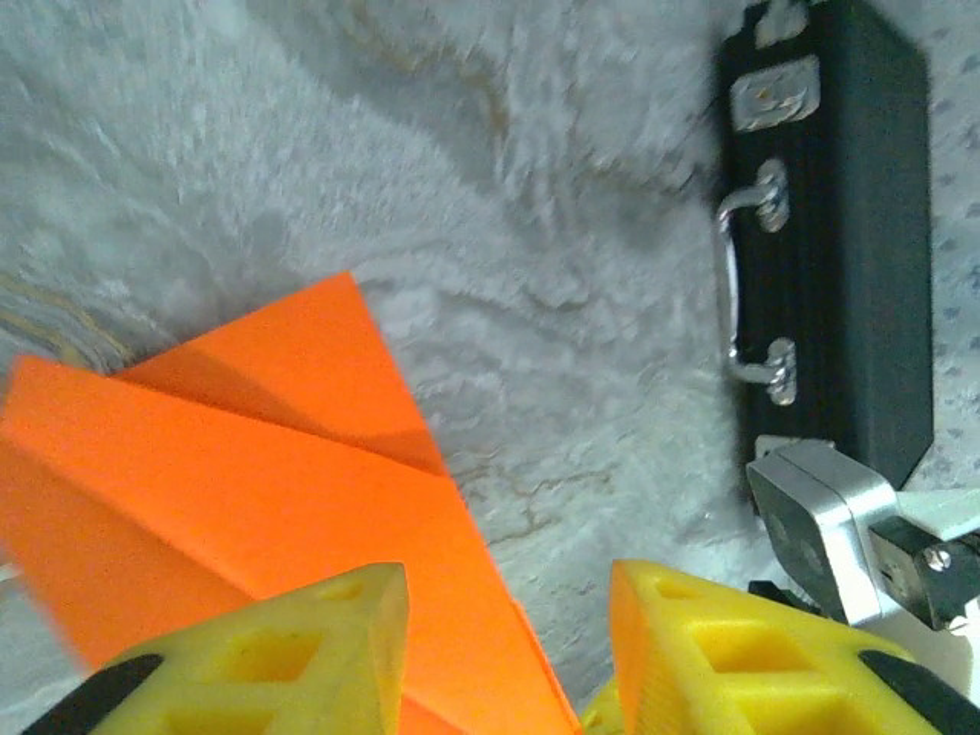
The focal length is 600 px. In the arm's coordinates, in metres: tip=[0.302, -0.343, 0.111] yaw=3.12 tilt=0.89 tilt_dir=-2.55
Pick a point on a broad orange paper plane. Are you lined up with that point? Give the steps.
Broad orange paper plane: pixel (276, 490)
Where the gripper would land if lowered vertically: (265, 509)
Gap right in the image ≈ 0.003 m
Gap up in the image ≈ 0.004 m
Image right, in the arm's axes = (cos(yaw), sin(yaw)) = (cos(3.12), sin(3.12)) = (-1.000, 0.022)
Image up, in the arm's axes = (-sin(yaw), cos(yaw)) = (-0.022, -1.000)
Move = gap right × image right + gap up × image up = 0.003 × (-1.000, 0.022) + 0.004 × (-0.022, -1.000) = (-0.003, -0.004) m
New position = tip + move = (0.302, -0.343) + (-0.003, -0.004) = (0.299, -0.347) m
Length of the move = √((-0.003)² + (-0.004)²) = 0.005 m
Lined up (within 0.02 m)? 0.005 < 0.02, so yes
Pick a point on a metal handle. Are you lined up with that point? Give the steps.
Metal handle: pixel (732, 284)
Where the gripper would land if lowered vertically: (265, 509)
Gap right in the image ≈ 0.262 m
Gap up in the image ≈ 0.086 m
Image right, in the arm's axes = (cos(yaw), sin(yaw)) = (cos(3.12), sin(3.12)) = (-1.000, 0.022)
Image up, in the arm's axes = (-sin(yaw), cos(yaw)) = (-0.022, -1.000)
Move = gap right × image right + gap up × image up = 0.262 × (-1.000, 0.022) + 0.086 × (-0.022, -1.000) = (-0.264, -0.080) m
New position = tip + move = (0.302, -0.343) + (-0.264, -0.080) = (0.038, -0.423) m
Length of the move = √((-0.264)² + (-0.080)²) = 0.276 m
Lined up (within 0.02 m)? 0.276 ≥ 0.02, so no
